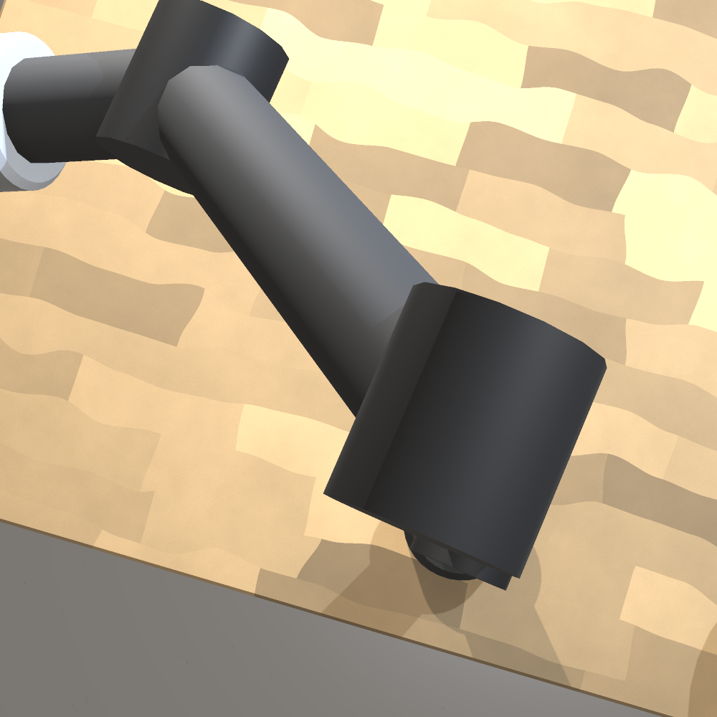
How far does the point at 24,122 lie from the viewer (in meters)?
0.58

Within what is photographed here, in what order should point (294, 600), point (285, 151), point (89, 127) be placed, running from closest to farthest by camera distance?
point (285, 151), point (89, 127), point (294, 600)

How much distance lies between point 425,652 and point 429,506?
4.873ft

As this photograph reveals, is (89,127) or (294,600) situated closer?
(89,127)

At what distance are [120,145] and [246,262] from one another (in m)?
0.10

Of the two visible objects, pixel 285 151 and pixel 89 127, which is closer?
pixel 285 151

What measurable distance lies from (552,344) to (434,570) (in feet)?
1.86

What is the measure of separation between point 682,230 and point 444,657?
3.100 feet

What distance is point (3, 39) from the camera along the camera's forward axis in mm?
583

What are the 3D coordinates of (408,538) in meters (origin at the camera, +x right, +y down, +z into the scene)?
(0.030, 0.108, 0.920)

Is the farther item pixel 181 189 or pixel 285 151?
pixel 181 189

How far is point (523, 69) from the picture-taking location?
0.99 meters

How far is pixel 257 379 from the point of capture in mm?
964

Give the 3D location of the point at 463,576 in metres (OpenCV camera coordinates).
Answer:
(0.062, 0.130, 0.916)

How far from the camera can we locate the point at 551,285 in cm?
97.1

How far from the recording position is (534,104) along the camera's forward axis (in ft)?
3.23

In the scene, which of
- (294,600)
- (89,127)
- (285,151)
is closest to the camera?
(285,151)

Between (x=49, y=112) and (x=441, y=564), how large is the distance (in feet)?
1.43

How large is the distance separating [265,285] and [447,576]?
0.49m

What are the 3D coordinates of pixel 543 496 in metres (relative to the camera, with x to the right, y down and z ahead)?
(0.044, 0.033, 0.372)

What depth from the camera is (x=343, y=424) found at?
3.151 ft

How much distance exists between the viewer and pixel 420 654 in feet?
5.94

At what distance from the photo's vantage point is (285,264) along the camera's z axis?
44.0 centimetres
